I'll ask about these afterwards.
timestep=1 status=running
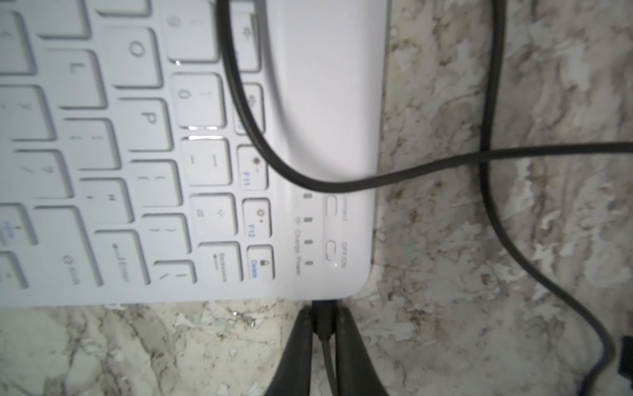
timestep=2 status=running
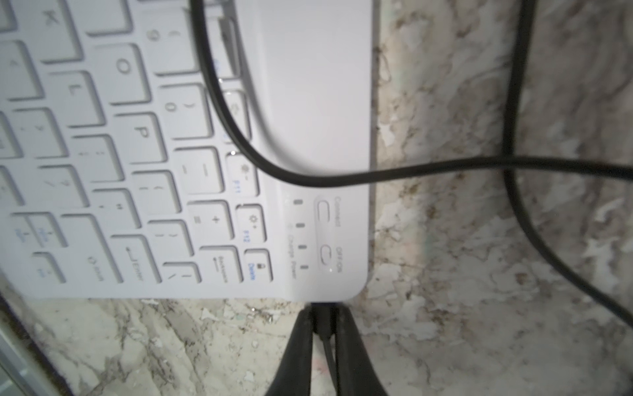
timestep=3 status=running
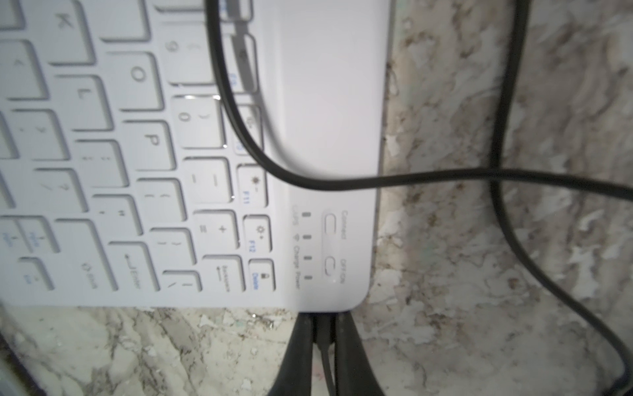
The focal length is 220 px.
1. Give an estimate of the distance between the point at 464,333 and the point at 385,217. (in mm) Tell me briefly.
Just about 67 mm.
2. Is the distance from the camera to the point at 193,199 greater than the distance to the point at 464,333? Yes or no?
no
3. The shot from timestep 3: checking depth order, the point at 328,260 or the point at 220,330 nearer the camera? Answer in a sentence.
Pretty sure it's the point at 328,260.
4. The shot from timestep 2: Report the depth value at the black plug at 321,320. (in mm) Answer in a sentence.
The black plug at 321,320 sits about 93 mm away.
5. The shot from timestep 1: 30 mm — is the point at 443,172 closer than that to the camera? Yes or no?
no
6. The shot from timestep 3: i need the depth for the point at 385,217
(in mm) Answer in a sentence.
It's 81 mm away.
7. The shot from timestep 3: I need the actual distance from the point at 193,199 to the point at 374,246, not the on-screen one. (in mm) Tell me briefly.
66 mm or so.
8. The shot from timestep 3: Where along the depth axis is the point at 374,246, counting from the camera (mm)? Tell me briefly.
Estimated at 85 mm.
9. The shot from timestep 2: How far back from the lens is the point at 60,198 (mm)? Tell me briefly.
Somewhere near 80 mm.
